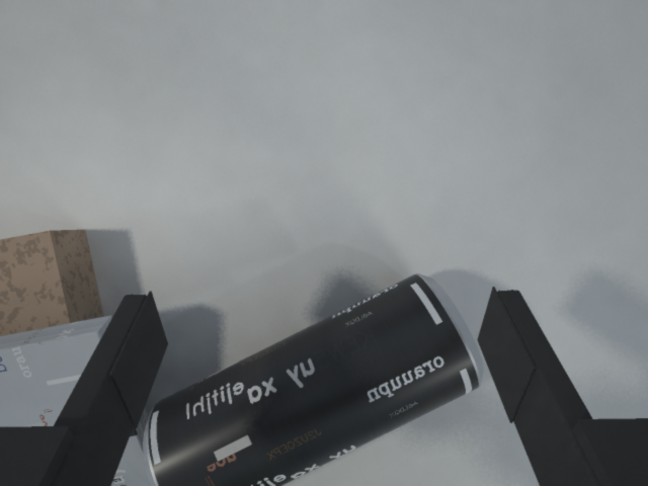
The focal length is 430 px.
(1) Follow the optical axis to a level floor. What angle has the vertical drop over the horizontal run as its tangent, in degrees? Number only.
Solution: 87
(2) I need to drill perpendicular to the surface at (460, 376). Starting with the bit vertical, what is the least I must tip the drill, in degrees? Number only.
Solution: 22
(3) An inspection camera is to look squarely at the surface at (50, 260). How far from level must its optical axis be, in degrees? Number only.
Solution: 89
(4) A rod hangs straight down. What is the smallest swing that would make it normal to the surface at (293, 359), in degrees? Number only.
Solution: 55
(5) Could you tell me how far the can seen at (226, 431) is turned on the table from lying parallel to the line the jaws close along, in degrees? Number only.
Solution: 26
